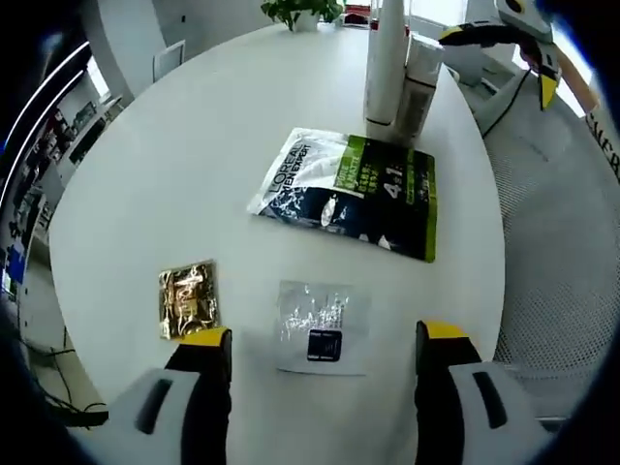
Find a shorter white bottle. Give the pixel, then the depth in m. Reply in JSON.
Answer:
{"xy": [421, 76], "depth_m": 0.116}

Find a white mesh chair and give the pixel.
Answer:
(556,242)

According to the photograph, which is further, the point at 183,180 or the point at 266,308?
the point at 183,180

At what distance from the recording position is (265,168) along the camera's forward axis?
0.620 ft

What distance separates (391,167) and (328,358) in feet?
0.558

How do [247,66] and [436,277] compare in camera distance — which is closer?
[436,277]

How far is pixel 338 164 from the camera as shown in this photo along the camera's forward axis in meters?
0.181

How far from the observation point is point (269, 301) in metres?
0.136

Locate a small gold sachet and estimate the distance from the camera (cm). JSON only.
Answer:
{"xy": [187, 297], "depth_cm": 13.8}

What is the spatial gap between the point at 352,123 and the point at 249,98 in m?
0.179

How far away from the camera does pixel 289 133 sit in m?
0.211

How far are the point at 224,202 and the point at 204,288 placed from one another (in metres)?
0.079

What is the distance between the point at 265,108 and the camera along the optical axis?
9.54 inches

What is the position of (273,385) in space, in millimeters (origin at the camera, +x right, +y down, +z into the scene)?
(-28, 105, 110)

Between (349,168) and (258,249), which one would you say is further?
(349,168)

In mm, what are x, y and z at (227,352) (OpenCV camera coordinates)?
(-45, 61, 84)

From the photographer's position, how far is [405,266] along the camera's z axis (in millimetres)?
141

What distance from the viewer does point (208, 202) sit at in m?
0.177

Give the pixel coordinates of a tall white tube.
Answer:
[387, 59]

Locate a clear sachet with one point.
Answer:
(320, 312)

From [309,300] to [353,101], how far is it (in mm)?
258

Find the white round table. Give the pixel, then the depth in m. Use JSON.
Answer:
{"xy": [194, 156], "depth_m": 0.211}

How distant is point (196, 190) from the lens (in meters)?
0.186
